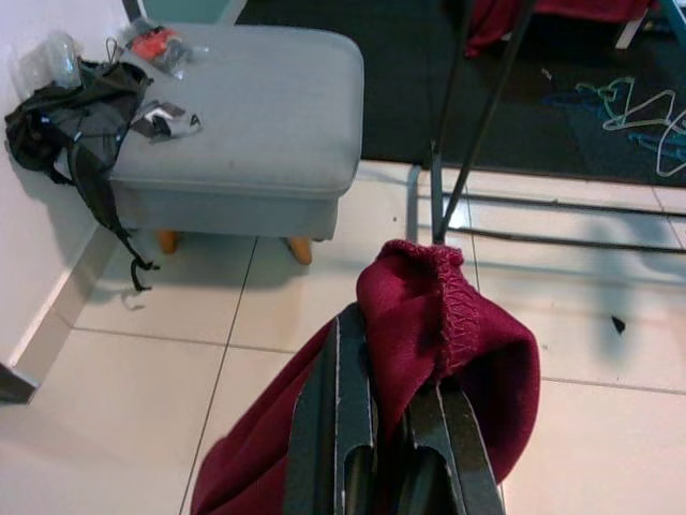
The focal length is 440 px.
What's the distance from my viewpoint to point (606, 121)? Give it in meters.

approx. 1.479 m

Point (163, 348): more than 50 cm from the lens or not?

yes

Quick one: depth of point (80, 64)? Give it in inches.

approx. 31.6 in

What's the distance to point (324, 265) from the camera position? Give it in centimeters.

approx. 106.5 cm

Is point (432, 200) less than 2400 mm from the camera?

yes

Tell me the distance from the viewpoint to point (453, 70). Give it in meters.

approx. 0.983 m

